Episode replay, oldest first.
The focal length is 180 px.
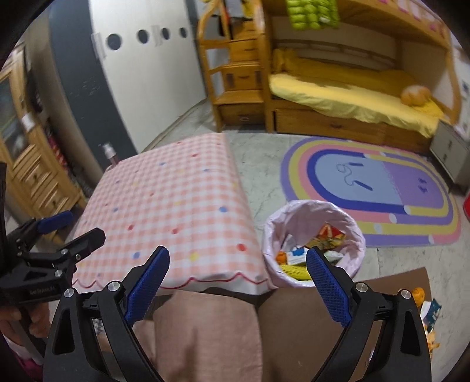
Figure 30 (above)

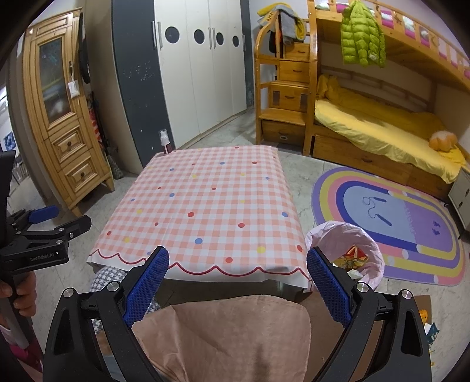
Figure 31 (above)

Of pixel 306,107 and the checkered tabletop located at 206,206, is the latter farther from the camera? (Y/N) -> N
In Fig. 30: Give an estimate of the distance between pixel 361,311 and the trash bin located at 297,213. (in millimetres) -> 471
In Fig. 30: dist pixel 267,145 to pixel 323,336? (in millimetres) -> 1190
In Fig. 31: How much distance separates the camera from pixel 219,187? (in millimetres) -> 454
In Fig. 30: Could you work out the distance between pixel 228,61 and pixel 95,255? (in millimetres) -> 2822
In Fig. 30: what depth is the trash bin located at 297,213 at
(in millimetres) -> 503
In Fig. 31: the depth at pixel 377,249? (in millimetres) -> 422
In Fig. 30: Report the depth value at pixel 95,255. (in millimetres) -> 288
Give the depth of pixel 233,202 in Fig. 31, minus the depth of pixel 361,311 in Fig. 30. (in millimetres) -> 358
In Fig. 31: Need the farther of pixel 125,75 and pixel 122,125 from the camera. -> pixel 122,125
